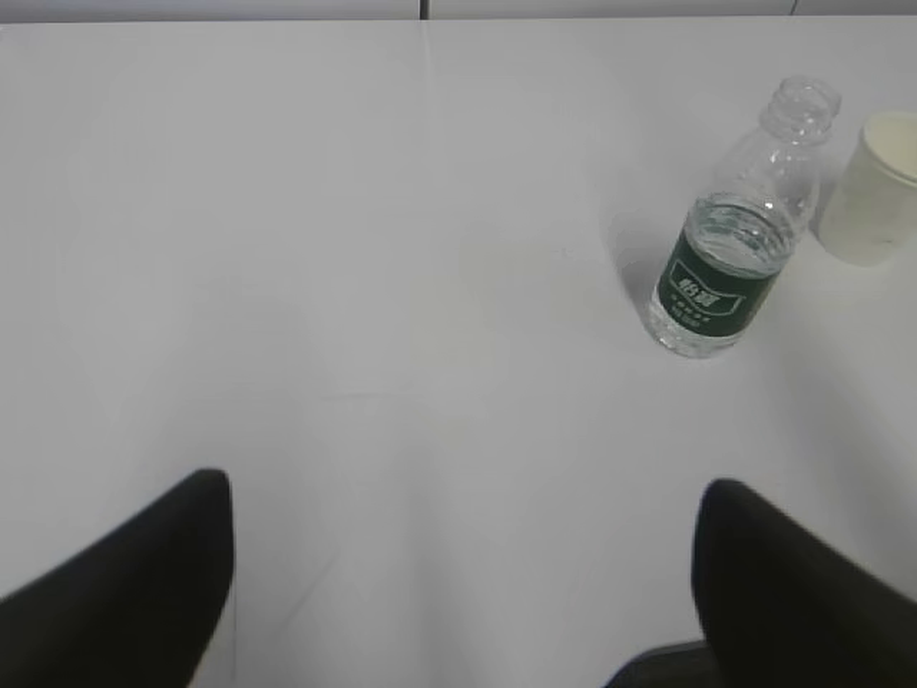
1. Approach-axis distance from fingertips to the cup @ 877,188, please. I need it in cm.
35.6
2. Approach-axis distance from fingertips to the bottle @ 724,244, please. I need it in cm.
26.2
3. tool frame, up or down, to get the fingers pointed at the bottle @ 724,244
down
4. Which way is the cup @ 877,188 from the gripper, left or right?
right
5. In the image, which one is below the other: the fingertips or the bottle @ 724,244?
the fingertips
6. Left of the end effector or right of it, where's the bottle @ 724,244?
right
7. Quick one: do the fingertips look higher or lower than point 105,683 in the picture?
higher
